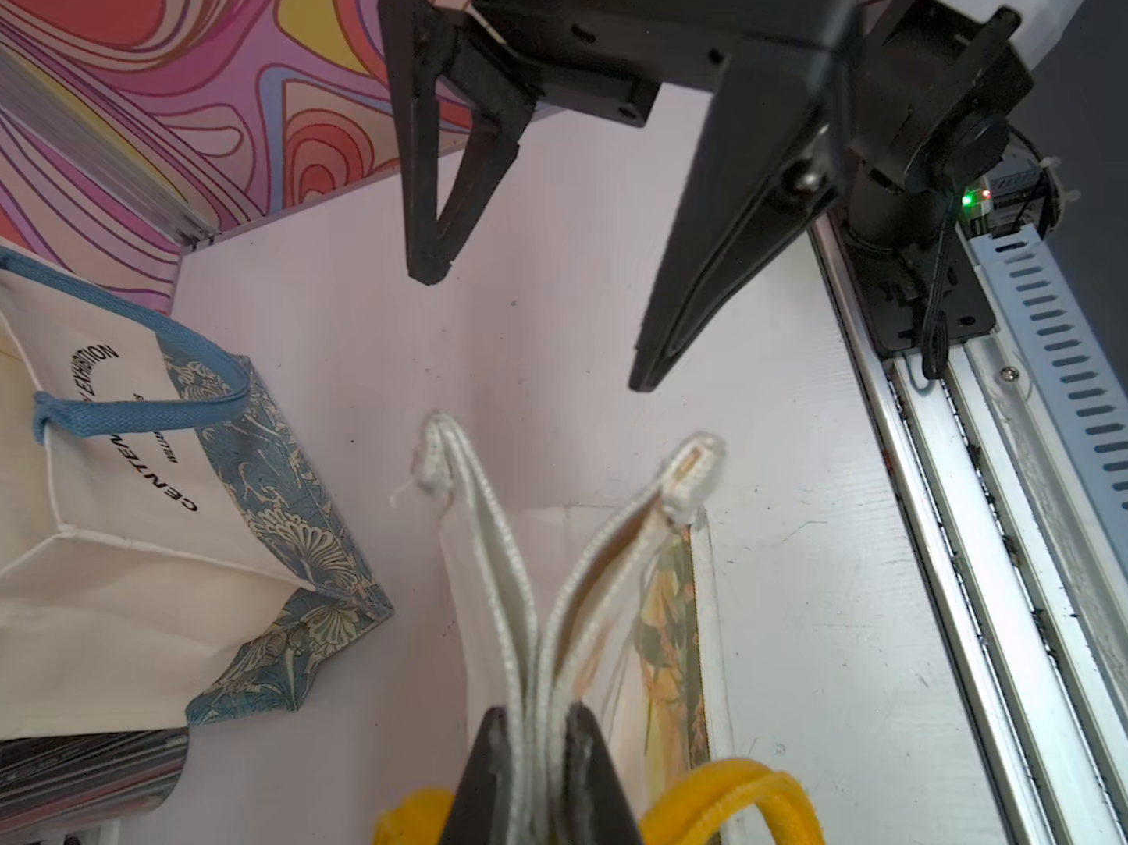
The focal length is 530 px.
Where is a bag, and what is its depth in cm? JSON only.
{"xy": [112, 566], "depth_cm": 24.4}
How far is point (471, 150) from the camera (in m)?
0.205
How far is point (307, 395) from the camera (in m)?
0.533
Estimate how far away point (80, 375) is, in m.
0.351
